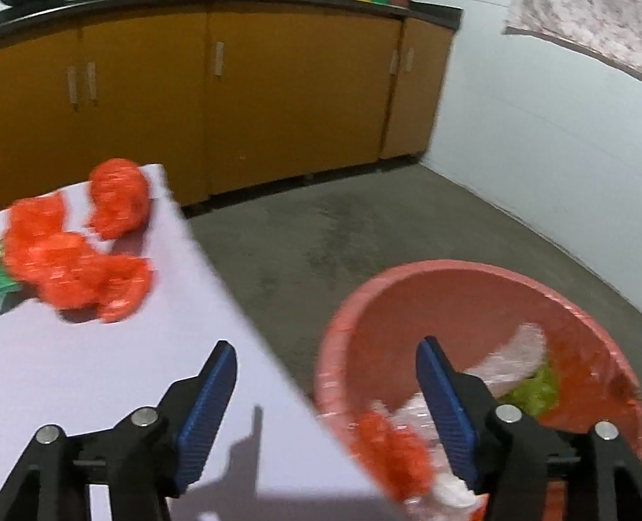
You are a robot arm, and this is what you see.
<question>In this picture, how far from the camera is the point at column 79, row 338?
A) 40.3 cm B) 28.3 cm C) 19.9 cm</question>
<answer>C</answer>
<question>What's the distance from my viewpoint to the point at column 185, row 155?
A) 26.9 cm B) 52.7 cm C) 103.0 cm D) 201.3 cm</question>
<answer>C</answer>
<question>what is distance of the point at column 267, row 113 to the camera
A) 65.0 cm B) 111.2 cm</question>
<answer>B</answer>
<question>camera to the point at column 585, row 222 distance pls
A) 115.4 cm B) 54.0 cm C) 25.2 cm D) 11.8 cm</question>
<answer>A</answer>
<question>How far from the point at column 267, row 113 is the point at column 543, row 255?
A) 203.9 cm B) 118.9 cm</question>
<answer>B</answer>
